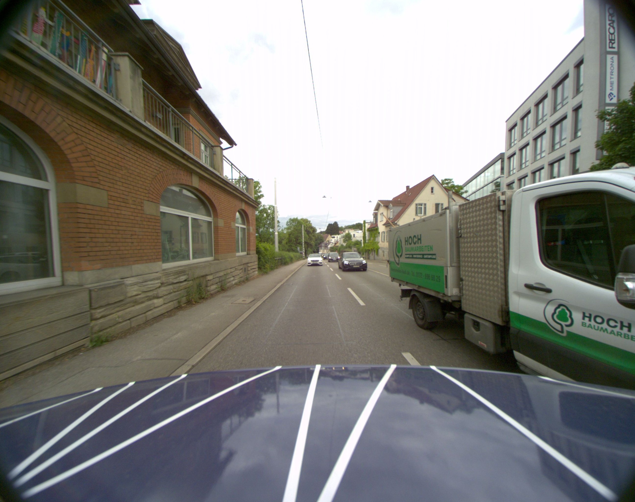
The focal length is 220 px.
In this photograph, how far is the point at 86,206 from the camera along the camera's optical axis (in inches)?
145

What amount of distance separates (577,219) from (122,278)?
22.4 feet

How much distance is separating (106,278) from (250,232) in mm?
8738

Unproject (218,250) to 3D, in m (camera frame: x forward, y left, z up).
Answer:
(8.61, 3.85, 0.13)

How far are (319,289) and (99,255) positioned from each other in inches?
292

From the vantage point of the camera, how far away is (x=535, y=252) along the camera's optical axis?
82.8 inches

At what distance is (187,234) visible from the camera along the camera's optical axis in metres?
6.86

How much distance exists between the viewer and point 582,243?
3.10 metres

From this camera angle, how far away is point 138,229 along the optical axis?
4755 mm

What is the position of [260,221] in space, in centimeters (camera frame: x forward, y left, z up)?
(5900, 1537, 833)

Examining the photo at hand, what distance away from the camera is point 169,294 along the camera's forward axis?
5.60m

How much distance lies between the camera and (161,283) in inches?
209

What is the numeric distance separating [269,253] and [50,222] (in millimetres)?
14043

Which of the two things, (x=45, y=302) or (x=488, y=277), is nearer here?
(x=488, y=277)

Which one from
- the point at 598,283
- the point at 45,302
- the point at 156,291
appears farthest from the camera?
the point at 156,291

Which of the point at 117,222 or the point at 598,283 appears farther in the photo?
the point at 117,222

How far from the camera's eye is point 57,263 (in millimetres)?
3446

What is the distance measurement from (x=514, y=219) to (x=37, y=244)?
647 centimetres

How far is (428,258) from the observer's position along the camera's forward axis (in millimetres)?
3843

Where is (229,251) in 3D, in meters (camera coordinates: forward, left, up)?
(9.68, 3.87, 0.07)

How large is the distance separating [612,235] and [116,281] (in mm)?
7062

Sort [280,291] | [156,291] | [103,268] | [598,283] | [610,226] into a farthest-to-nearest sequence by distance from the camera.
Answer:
[280,291]
[156,291]
[103,268]
[610,226]
[598,283]

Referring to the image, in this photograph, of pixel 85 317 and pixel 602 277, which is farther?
pixel 85 317
